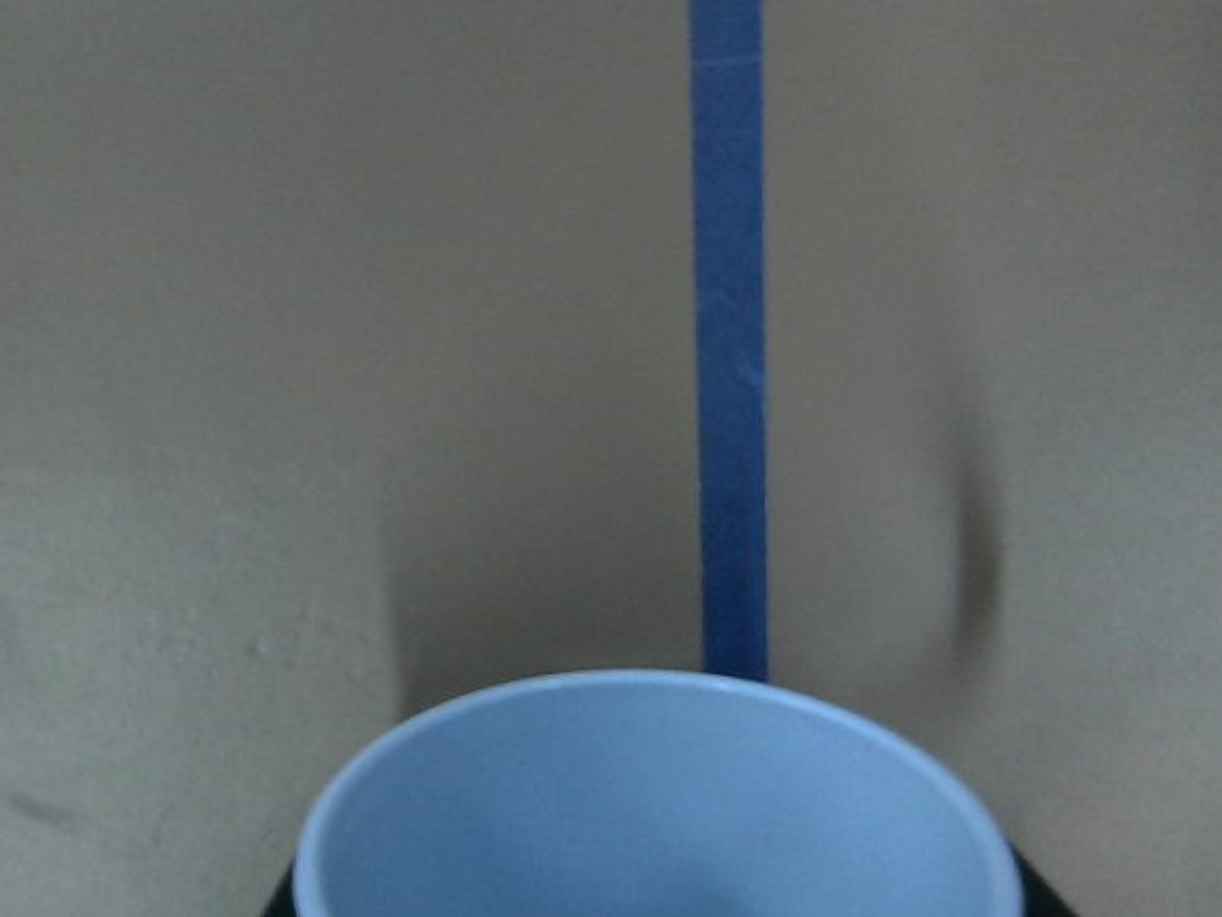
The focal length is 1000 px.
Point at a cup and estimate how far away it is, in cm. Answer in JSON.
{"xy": [611, 838], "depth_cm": 14.8}
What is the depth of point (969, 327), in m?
0.15
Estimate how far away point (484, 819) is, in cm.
14.4
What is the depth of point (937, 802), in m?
0.14
